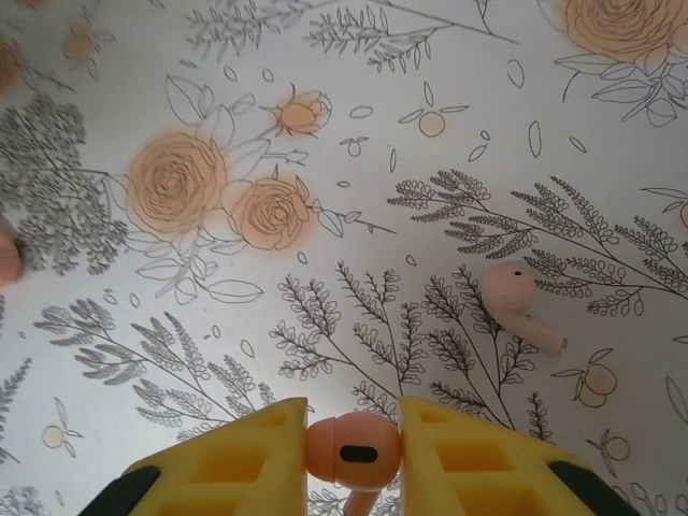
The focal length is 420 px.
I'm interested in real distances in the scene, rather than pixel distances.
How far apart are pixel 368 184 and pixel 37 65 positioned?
0.153m

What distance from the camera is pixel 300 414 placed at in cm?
8.4

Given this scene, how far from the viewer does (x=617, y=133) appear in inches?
5.41

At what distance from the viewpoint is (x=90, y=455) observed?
15.0 cm

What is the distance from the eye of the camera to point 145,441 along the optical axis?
0.148m

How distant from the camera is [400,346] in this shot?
0.456 ft

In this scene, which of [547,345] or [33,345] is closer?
[547,345]

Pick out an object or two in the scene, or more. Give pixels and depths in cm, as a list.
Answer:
- earbud (353, 449): 8.2 cm

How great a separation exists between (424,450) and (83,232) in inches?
6.11

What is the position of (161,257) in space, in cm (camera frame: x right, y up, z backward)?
(-6.9, 0.0, -15.6)

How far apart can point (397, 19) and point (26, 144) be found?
0.520 ft

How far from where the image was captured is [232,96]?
0.527ft

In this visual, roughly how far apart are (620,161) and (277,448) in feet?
0.449

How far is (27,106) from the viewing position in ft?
0.574

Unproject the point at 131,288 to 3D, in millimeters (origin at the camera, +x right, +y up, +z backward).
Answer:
(-81, -12, -156)

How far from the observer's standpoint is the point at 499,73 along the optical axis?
0.480 ft
